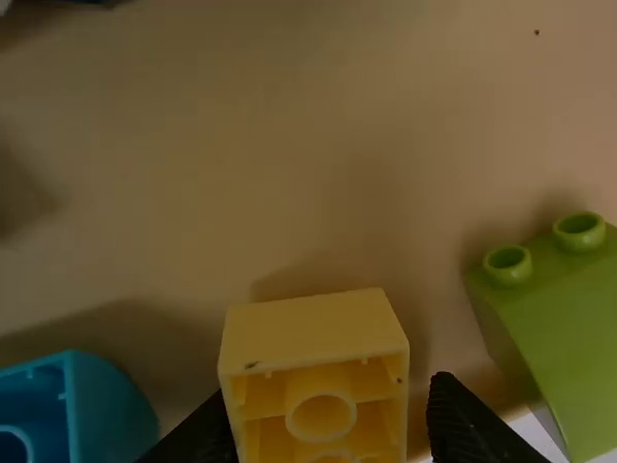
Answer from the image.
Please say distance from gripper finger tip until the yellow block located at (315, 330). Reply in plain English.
My estimate: 3.0 cm.

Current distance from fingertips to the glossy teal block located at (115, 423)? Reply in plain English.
Around 4.7 cm, I'd say.

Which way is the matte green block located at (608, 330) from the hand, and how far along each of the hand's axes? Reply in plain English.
To get to the matte green block located at (608, 330): 4.8 cm to the right, 2.9 cm up and 1.2 cm back.

